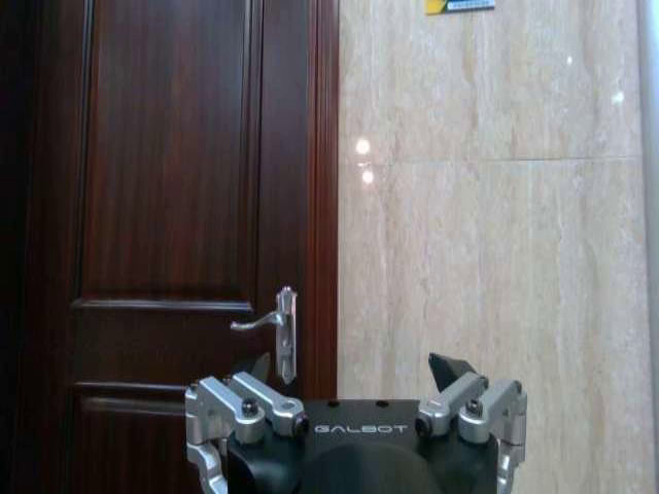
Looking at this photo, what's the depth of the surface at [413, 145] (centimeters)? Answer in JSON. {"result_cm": 60.2}
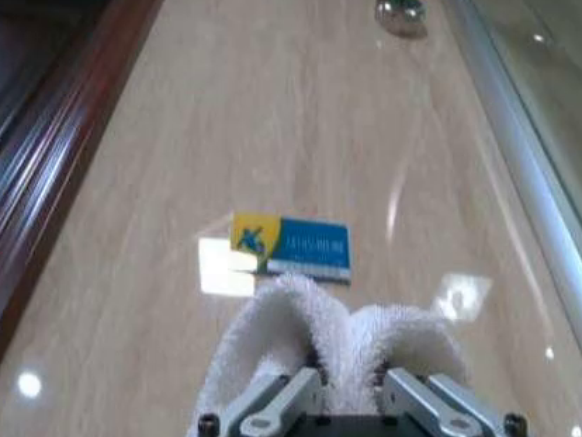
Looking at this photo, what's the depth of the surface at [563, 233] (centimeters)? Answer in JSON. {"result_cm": 49.0}
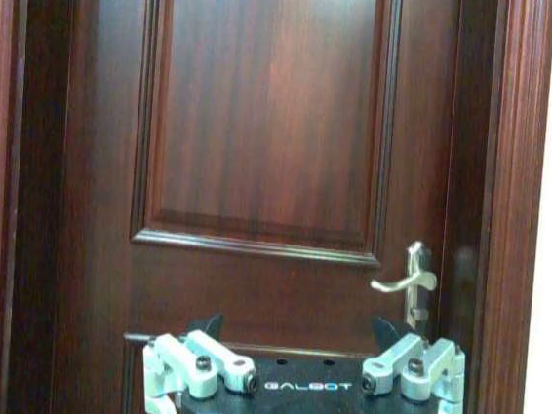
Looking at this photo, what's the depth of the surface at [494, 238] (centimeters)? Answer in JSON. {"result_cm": 47.9}
